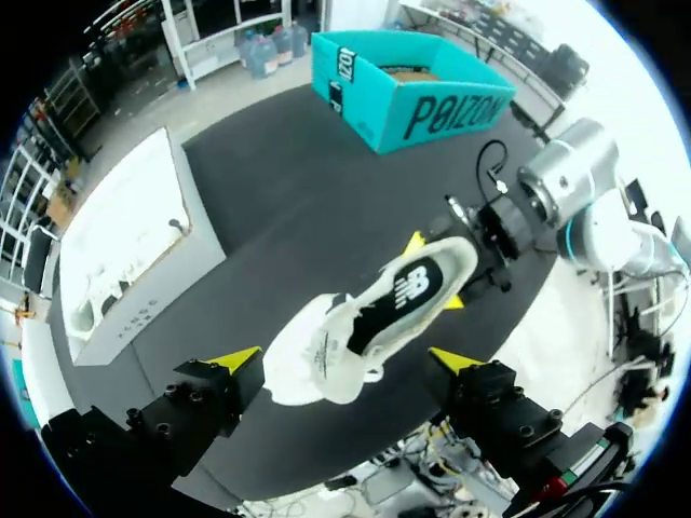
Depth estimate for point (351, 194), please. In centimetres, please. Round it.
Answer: 35 cm
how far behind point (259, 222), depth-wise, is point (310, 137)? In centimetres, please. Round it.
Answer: 5 cm
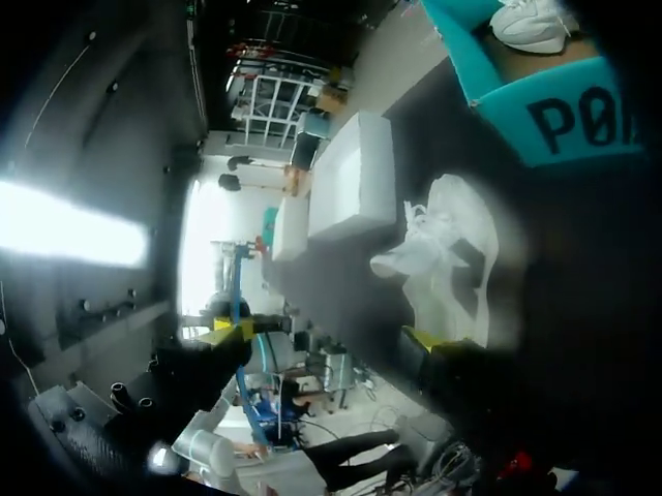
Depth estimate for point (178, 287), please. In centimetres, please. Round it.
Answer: 380 cm
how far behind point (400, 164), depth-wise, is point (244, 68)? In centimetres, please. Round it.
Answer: 167 cm
